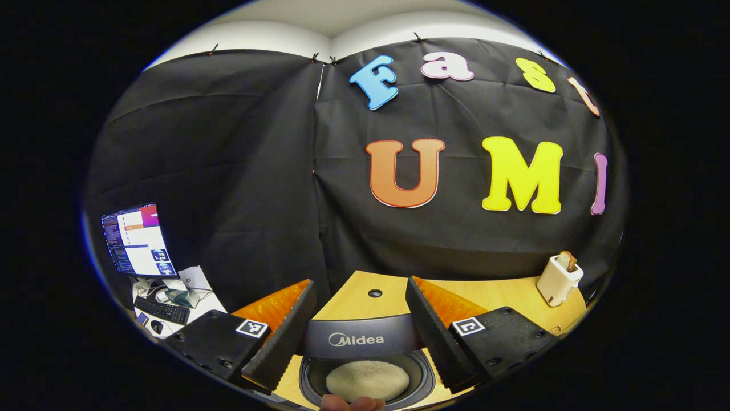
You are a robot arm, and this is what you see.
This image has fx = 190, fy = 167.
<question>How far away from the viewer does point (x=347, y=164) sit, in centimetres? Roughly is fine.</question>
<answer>From where the picture was taken, point (x=347, y=164) is about 74 centimetres away.</answer>
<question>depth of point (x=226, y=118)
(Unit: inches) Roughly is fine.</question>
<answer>Point (x=226, y=118) lies at roughly 20 inches from the camera.</answer>
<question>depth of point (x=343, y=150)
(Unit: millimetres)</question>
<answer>Measured from the camera, point (x=343, y=150) is 749 millimetres away.</answer>
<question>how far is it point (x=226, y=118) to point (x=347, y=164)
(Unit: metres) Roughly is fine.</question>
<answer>The straight-line distance between point (x=226, y=118) and point (x=347, y=164) is 0.60 metres.</answer>
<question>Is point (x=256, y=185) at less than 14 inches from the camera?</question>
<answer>nope</answer>
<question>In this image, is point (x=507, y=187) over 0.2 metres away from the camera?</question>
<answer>yep</answer>
